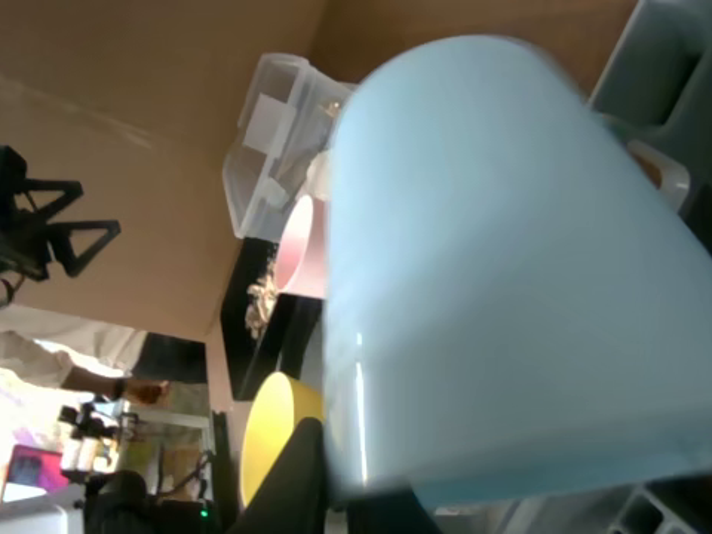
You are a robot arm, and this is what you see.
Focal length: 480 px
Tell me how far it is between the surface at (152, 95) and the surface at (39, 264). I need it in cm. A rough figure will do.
46 cm.

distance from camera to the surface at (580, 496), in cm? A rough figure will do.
17 cm.

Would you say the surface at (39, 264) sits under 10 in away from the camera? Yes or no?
No.

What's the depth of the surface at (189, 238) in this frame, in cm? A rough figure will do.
97 cm.

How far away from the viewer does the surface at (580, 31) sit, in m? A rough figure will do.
0.29 m.

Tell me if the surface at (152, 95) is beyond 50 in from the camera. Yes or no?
No.

